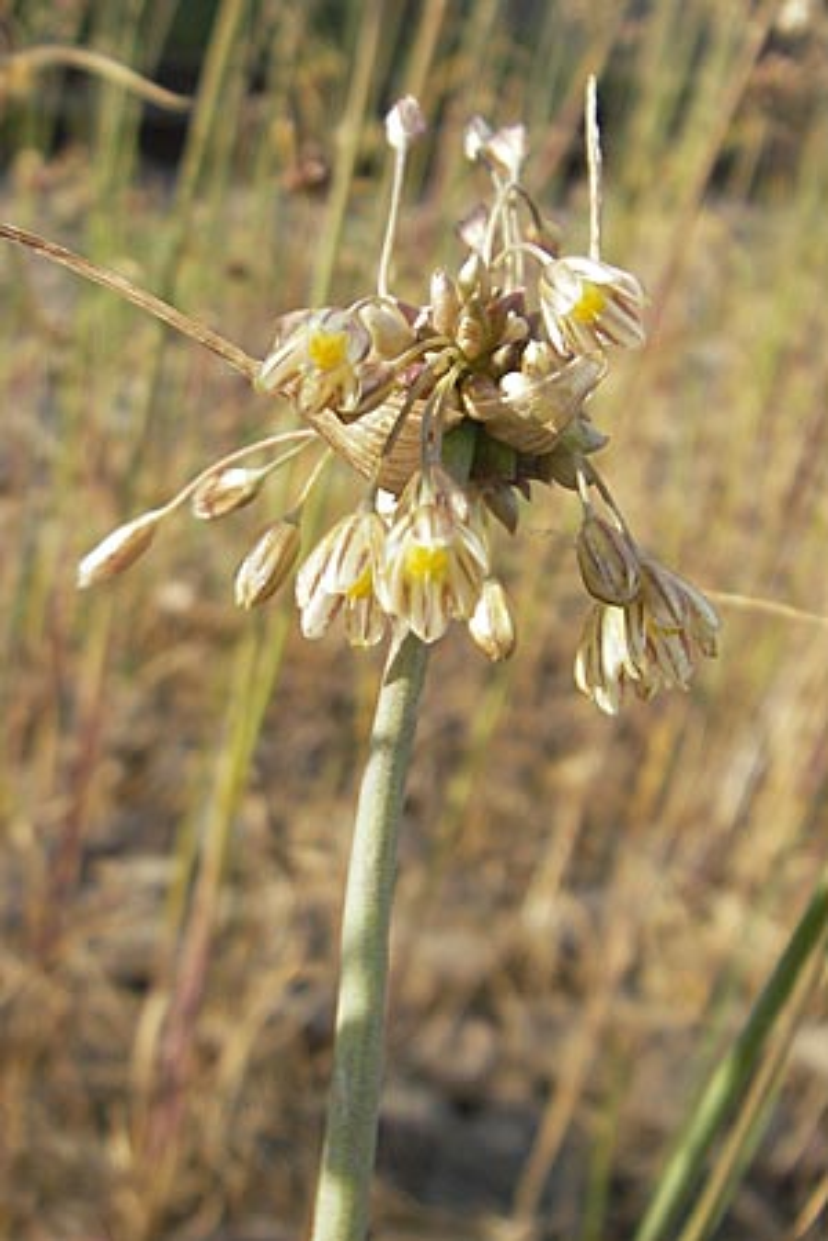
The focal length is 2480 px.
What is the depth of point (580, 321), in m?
0.17
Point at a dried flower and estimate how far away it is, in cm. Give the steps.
Position in the image: (456, 442)
Edge pixels: (412, 100), (489, 657)
Apparent size = √((489 − 412)² + (657 − 100)²) = 562 px
Actual size ≈ 3.8 cm
Distance from the camera = focal length × actual size ÷ apparent size = 2480 × 3.8 ÷ 562 = 16.8 cm
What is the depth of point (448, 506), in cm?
15.8
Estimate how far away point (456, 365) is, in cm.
16.5
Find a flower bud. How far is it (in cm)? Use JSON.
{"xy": [266, 563], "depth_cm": 17.4}
